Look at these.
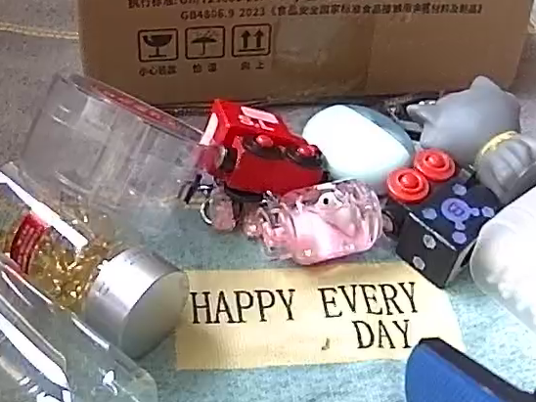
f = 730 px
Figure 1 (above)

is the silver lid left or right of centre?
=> left
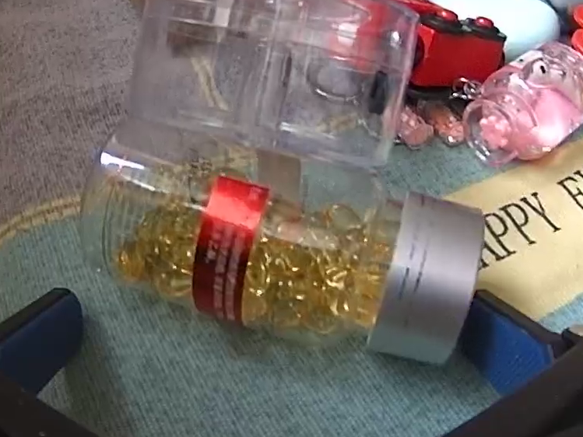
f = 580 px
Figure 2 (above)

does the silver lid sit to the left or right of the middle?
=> right
